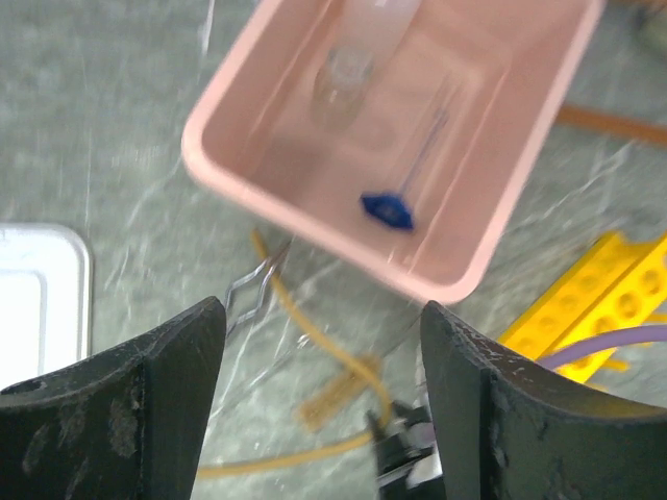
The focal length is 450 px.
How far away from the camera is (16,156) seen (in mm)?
391

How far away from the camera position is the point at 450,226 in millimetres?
376

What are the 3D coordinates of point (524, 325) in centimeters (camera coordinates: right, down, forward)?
(19.0, 7.5, 44.1)

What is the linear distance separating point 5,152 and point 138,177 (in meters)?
0.11

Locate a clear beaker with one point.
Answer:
(342,84)

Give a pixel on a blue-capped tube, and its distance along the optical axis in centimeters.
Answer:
(388, 208), 40.6 centimeters

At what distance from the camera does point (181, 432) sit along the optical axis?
0.11 metres

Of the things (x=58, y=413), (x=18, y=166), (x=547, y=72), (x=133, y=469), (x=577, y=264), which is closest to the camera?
(x=58, y=413)

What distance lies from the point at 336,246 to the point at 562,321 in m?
0.28

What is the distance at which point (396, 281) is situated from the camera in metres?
0.29

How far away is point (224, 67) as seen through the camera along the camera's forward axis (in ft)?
0.93

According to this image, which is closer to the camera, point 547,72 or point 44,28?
point 547,72

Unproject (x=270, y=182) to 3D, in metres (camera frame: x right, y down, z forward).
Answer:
(-0.058, -0.062, 0.421)

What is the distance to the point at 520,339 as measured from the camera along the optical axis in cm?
43.5

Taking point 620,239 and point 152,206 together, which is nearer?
point 152,206

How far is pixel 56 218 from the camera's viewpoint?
0.39 meters

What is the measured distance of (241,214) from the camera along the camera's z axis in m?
0.42

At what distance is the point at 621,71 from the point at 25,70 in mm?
614

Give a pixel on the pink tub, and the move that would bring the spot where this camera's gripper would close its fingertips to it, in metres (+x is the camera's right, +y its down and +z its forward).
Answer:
(492,172), offset (0.127, -0.079, 0.198)

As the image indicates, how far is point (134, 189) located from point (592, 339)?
414mm
